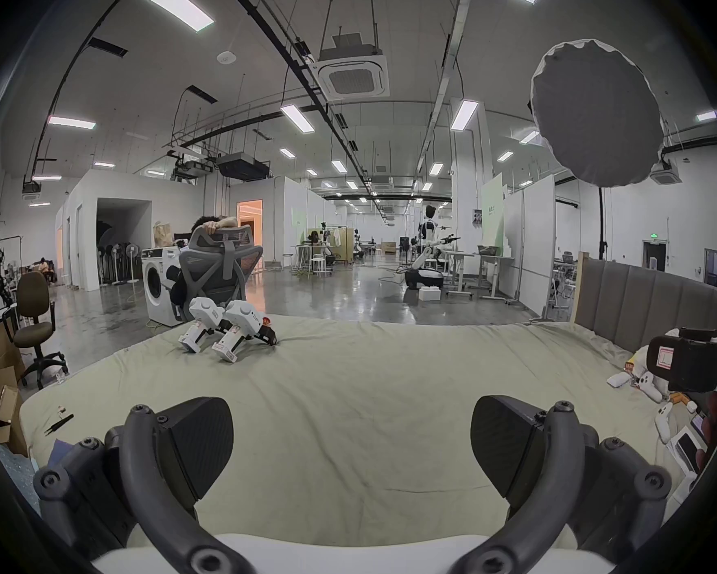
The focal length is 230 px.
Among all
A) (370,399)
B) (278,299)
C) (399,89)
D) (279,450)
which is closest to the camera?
(279,450)

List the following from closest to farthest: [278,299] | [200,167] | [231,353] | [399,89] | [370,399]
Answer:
[370,399], [231,353], [278,299], [399,89], [200,167]

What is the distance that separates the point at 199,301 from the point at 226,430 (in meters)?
0.820

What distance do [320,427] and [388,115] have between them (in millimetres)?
7226

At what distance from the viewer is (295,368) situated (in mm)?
617

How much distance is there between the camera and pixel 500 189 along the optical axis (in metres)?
3.164

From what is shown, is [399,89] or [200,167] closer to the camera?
[399,89]

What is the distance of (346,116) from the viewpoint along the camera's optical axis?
5538 mm

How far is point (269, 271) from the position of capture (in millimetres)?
6226

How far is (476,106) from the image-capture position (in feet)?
9.522

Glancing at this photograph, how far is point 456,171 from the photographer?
527.9 centimetres

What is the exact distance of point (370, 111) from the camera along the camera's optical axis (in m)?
5.270

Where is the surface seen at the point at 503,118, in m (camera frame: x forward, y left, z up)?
(4.496, -4.133, 4.722)

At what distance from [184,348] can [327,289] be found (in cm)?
352.7

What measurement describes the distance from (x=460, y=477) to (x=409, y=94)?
6723 millimetres

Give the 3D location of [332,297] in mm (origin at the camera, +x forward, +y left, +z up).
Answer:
(3700, 416, -164)

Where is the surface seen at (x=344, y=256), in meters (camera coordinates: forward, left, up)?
(7.050, 0.418, 0.954)

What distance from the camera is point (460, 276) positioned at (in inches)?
149.01

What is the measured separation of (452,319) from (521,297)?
4.542 feet

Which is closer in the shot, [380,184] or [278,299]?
[278,299]

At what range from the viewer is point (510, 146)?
5.193 meters

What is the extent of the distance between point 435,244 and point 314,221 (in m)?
4.647

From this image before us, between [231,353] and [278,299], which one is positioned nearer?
[231,353]
